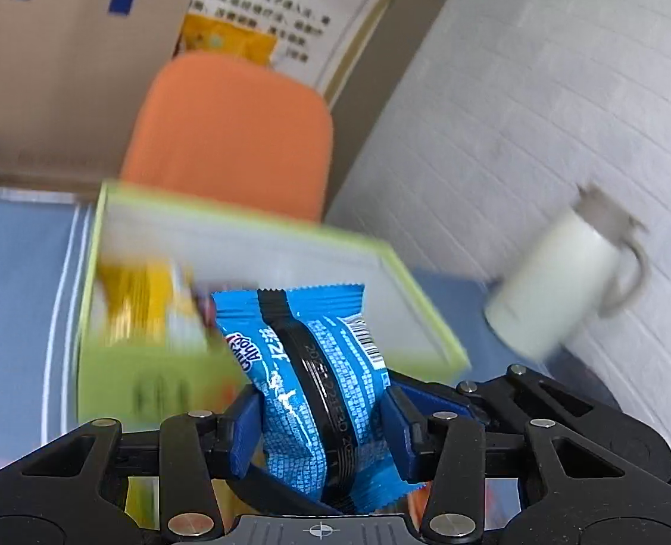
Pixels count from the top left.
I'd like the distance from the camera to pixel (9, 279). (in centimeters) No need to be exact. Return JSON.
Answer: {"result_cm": 30}
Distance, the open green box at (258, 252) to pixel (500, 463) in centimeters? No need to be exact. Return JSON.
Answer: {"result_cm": 33}
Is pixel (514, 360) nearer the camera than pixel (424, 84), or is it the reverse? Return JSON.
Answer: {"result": "pixel (514, 360)"}
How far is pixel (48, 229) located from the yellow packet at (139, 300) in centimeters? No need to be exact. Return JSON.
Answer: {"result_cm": 16}
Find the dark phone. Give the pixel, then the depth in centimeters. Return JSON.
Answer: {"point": null, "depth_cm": null}
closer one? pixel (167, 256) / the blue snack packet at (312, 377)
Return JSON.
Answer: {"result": "blue snack packet at (312, 377)"}
